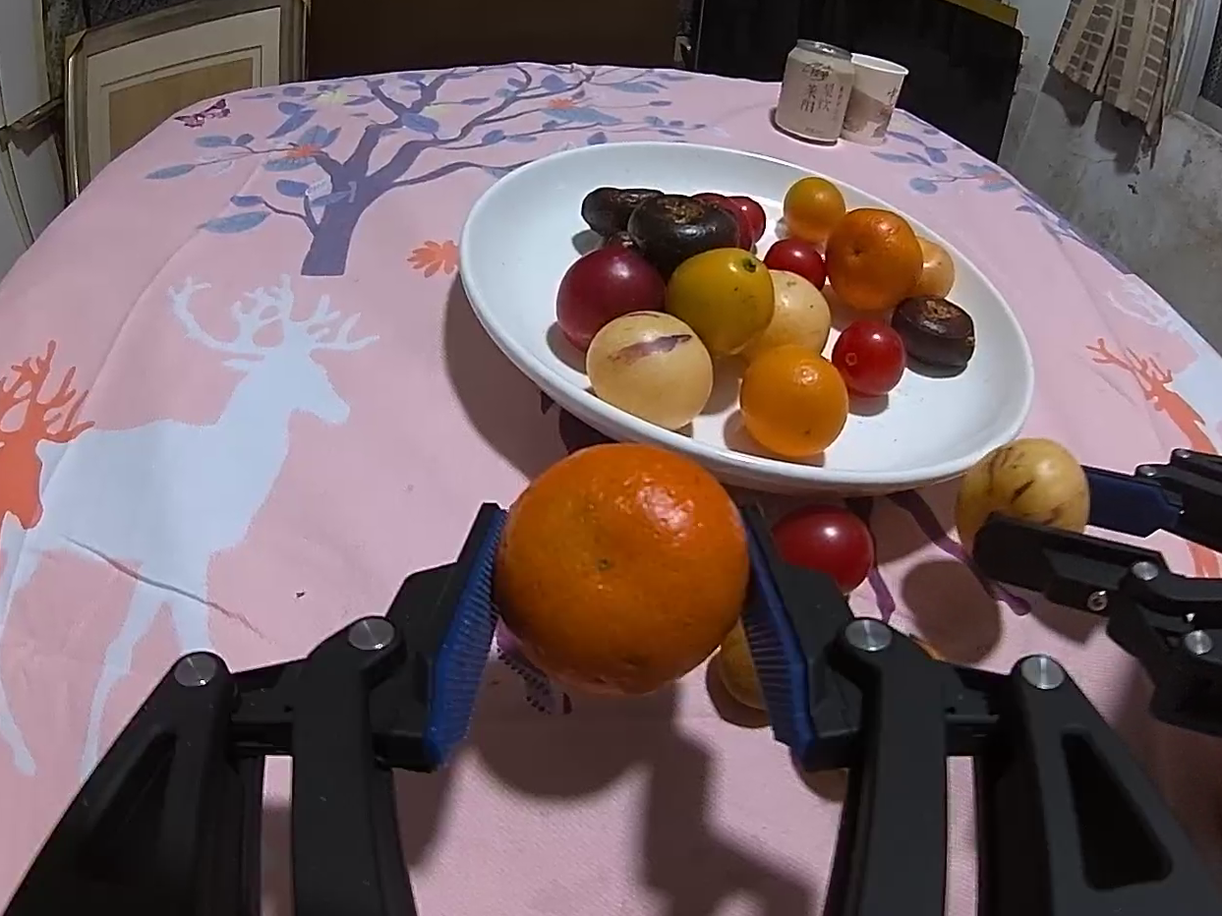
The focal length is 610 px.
(1) Which of the large orange located at <623, 550> or the dark wrinkled fruit located at <607, 209> leaves more empty space between itself and the top of the image? Format: JSON
Solution: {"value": "the large orange"}
(2) Using a depth slice that isolates whichever of the dark wrinkled fruit located at <607, 209> and the large orange located at <623, 550> is nearer, would the slice contain the large orange located at <623, 550>? Format: JSON
Solution: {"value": "yes"}
(3) If a gradient fades the image to black at its top edge, which of the dark wrinkled fruit located at <607, 209> or the large orange located at <623, 550> would be dimmed more? Format: JSON
Solution: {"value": "the dark wrinkled fruit"}
